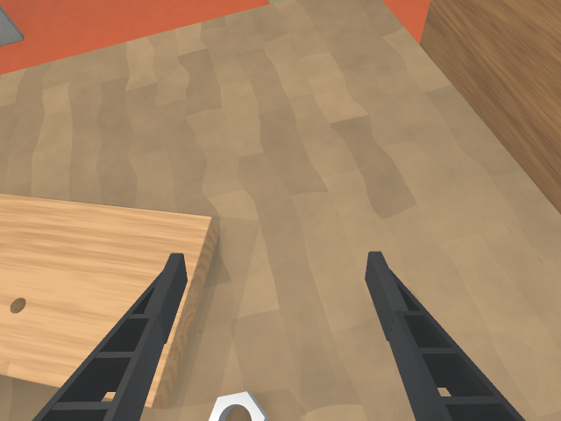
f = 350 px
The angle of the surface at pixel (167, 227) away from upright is 90 degrees.
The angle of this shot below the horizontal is 58 degrees.
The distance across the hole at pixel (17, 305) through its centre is 0.5 inches.
